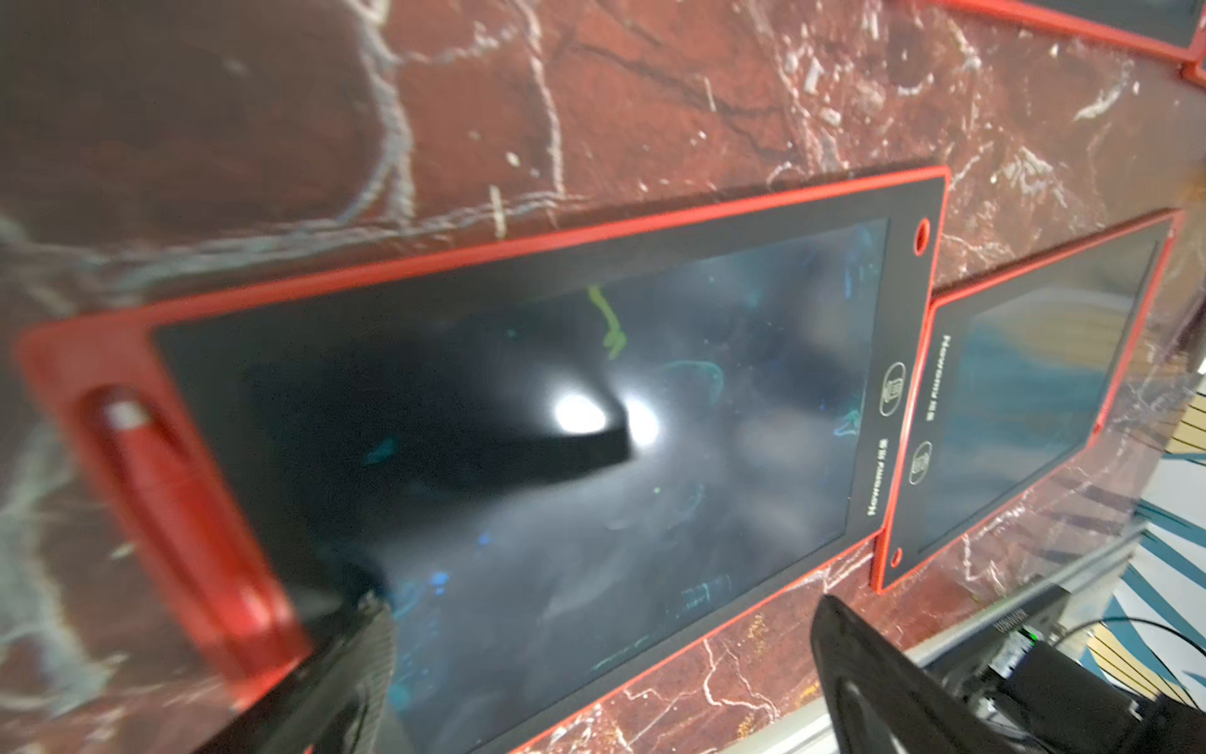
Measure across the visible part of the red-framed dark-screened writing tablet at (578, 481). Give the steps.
Actual span ≈ 22.7 cm
Edges: (142, 559), (900, 425)
Span in pixels = √((900 - 142)² + (559 - 425)²) = 770 px
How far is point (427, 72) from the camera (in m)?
0.075
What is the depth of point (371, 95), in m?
0.072
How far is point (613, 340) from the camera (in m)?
0.104
